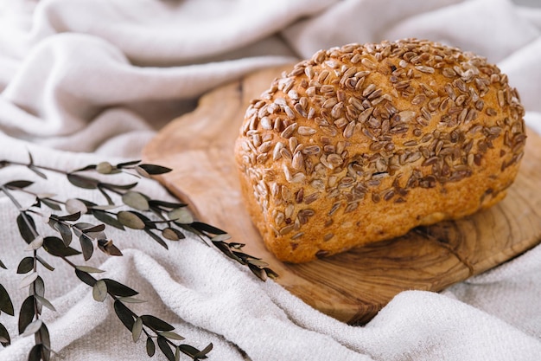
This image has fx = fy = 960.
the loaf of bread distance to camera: 56.1 cm
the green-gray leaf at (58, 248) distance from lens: 50.5 cm
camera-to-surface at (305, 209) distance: 56.8 cm
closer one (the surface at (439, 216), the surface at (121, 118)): the surface at (439, 216)
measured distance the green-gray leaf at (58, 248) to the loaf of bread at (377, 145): 19.0 cm
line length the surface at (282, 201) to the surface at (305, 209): 1.6 cm
